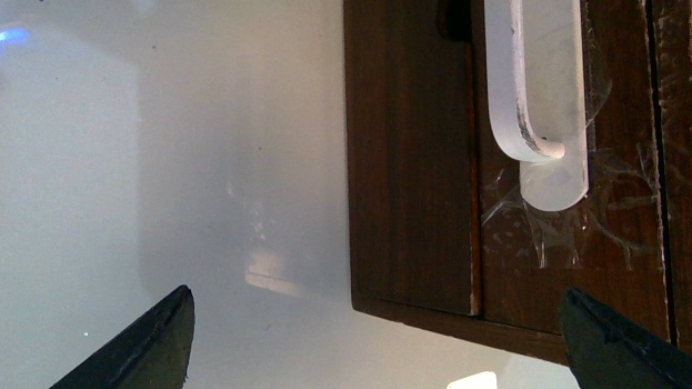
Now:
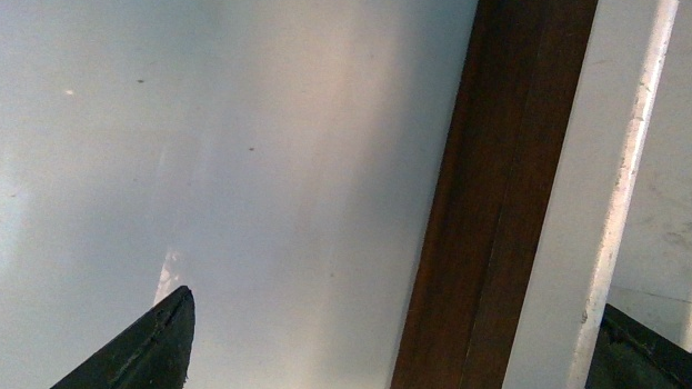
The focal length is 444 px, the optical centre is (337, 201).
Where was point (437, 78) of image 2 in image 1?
out of view
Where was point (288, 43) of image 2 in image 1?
out of view
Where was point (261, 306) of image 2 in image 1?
[171, 182]
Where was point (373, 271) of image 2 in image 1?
[279, 146]
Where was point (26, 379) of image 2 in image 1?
out of view
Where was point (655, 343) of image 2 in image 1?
on the gripper
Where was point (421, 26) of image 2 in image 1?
out of view
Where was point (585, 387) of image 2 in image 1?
on the gripper
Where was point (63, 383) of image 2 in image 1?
on the gripper
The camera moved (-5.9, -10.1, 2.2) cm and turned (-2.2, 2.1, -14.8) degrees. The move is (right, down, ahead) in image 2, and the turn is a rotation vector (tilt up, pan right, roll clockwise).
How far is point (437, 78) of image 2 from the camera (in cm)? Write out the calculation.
In image 1: out of view, so can't triangulate
Depth ≈ 28.5 cm
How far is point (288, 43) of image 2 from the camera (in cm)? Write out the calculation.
In image 1: out of view, so can't triangulate
Depth ≈ 22.4 cm
